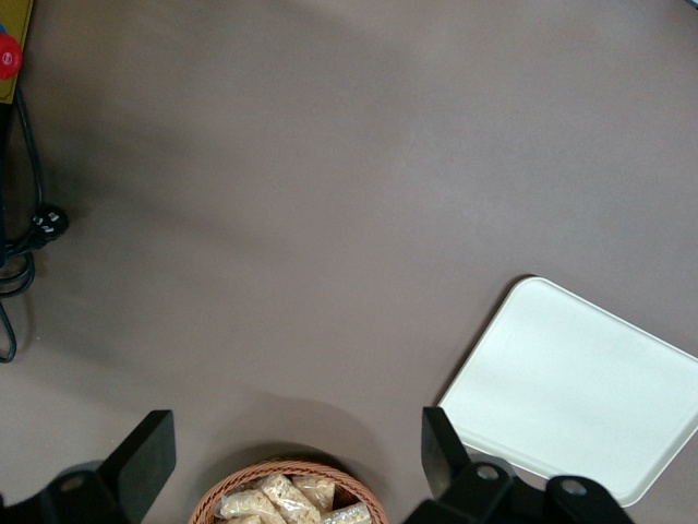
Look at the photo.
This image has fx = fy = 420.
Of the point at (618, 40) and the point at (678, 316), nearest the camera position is the point at (618, 40).
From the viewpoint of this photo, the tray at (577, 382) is 57.0 centimetres away.
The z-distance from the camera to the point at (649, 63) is 48.2 centimetres.
